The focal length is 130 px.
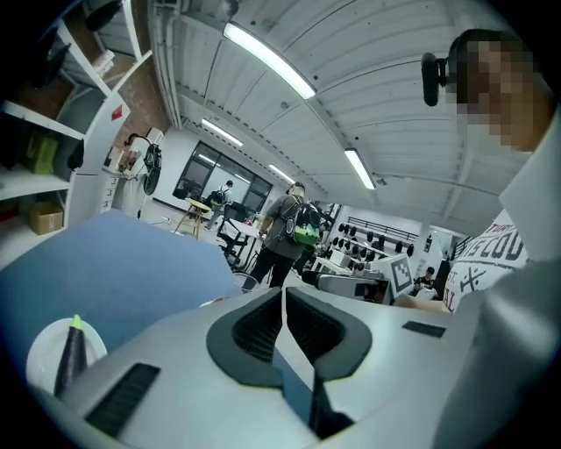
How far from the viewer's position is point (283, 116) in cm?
206.6

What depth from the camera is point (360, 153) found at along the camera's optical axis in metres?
2.121

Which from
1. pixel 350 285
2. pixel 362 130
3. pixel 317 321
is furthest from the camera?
pixel 362 130

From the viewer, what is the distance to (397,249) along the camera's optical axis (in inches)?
90.99

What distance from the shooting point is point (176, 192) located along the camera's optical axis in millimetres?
3704

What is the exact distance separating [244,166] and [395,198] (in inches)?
192.79

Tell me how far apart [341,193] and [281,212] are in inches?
142.58

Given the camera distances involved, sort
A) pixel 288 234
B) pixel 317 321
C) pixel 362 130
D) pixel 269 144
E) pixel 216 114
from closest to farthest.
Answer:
pixel 317 321 → pixel 288 234 → pixel 362 130 → pixel 216 114 → pixel 269 144

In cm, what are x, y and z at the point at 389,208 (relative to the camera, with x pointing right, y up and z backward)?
(317.3, 42.8, -322.7)

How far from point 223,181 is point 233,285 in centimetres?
468.5

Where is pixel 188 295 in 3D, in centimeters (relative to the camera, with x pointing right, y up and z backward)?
(-23.5, -18.5, -26.9)

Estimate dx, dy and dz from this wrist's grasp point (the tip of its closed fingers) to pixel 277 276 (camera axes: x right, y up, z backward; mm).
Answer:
(-52, -600, -1428)

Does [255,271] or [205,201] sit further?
[205,201]

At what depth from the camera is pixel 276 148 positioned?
3.363 meters

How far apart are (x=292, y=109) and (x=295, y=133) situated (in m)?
0.643

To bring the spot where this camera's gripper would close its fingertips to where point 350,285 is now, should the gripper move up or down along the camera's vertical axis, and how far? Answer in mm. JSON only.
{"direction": "down", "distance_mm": 44}

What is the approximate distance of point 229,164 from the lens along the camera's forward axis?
4.340 metres

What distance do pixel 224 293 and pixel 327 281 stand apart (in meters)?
0.323

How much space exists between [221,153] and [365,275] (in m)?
5.211

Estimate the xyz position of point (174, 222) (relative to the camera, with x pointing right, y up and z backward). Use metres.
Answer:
(-2.488, 0.014, -2.621)

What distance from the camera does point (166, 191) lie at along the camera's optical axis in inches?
137.14

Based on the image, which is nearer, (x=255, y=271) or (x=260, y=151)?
(x=255, y=271)

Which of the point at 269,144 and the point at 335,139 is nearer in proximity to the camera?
the point at 335,139

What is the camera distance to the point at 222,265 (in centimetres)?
52.6

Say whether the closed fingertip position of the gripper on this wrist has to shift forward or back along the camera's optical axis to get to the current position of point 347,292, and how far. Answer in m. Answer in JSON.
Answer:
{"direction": "forward", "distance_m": 0.067}

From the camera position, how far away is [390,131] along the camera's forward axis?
1.326 metres

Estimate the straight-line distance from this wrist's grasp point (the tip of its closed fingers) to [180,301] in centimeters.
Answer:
30.5
